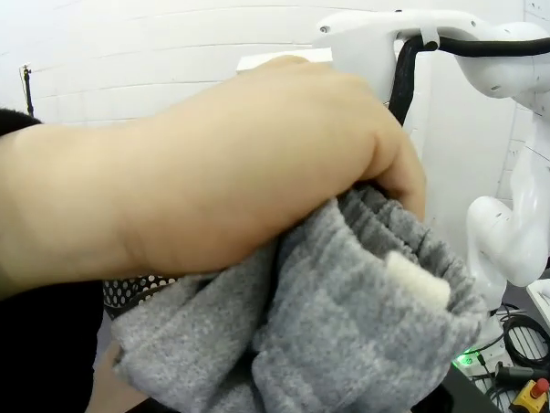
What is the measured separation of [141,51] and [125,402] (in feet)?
5.659

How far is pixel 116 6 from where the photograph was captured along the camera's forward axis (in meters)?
1.461

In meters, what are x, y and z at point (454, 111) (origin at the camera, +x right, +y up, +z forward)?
(0.947, 0.497, 1.511)

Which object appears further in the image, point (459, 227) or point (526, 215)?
point (459, 227)

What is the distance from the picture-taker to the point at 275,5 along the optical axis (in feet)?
4.908

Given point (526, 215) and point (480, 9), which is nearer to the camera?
point (526, 215)

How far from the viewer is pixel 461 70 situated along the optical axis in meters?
1.401

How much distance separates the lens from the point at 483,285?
0.611 m

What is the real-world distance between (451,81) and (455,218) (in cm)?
80.1

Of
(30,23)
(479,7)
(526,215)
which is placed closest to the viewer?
(526,215)

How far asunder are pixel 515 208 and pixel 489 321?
30.5cm

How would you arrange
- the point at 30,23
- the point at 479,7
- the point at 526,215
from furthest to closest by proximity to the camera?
the point at 30,23
the point at 479,7
the point at 526,215

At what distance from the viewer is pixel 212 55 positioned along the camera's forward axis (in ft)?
5.321

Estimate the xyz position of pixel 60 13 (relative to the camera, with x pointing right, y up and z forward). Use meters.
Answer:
(-1.295, 1.176, 1.447)

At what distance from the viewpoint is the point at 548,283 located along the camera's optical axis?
847mm

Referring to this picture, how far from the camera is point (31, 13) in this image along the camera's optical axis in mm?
1426

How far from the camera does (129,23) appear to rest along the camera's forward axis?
1.512 meters

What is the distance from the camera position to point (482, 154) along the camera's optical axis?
1.590m

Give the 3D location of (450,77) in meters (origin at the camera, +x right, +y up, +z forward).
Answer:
(0.896, 0.659, 1.432)

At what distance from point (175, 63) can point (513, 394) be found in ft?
6.577

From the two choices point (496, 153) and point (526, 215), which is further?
point (496, 153)

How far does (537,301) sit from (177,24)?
202.5 centimetres

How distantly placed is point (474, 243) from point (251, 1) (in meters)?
1.536
